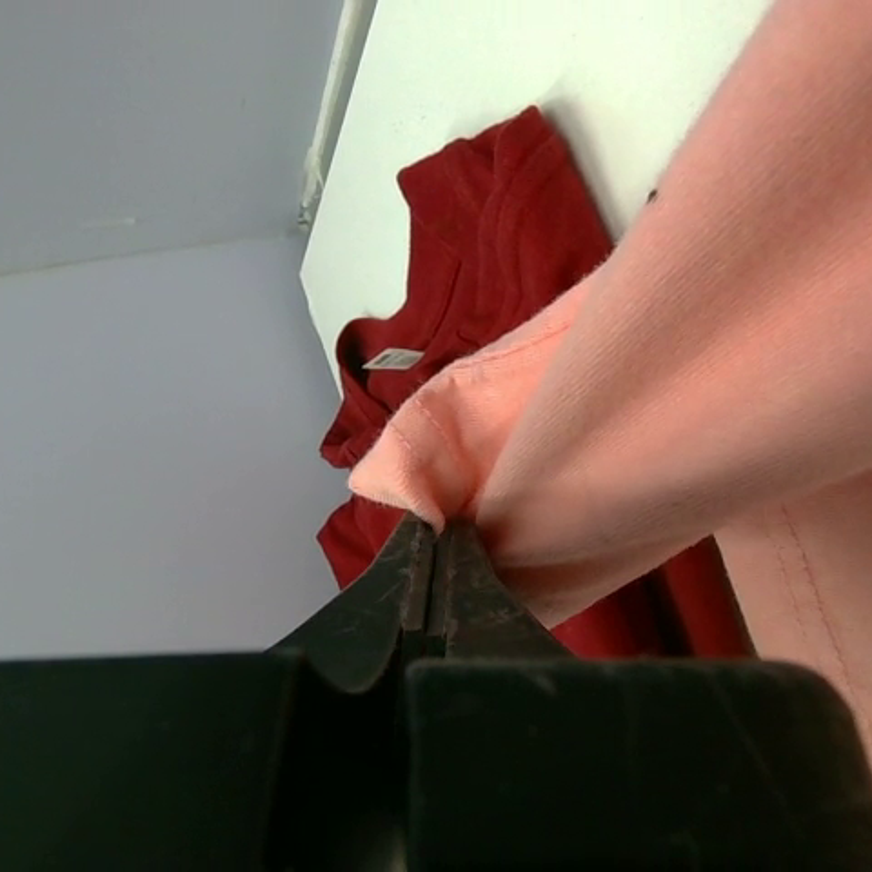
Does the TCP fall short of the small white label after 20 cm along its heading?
no

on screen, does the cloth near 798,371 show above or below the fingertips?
above

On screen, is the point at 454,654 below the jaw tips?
yes

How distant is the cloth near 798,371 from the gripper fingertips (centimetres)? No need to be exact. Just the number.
8

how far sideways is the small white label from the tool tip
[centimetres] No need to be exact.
left by 3

